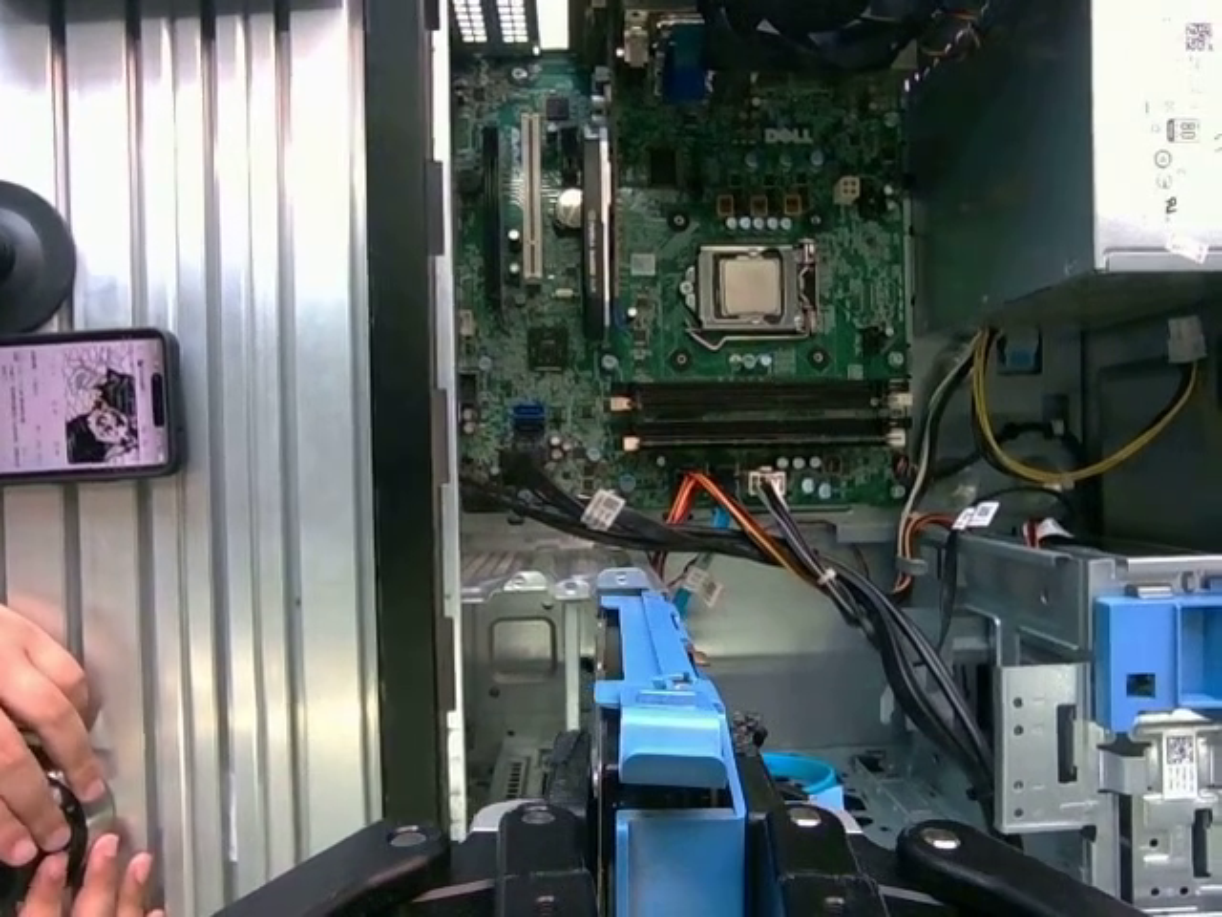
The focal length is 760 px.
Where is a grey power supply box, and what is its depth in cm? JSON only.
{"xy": [1066, 144], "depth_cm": 28.8}
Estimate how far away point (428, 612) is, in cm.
24.6
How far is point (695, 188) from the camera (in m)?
0.407
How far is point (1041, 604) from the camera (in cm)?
29.9
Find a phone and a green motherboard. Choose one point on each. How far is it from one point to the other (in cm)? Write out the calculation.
Phone: at (86, 396), depth: about 39.7 cm
Green motherboard: at (753, 323), depth: about 40.4 cm
Gap across the image: about 35.6 cm
Depth gap = 40.4 - 39.7 = 0.7 cm
Distance = sqrt(gap across the image^2 + depth gap^2) = sqrt(35.6^2 + 0.7^2) = 35.6 cm
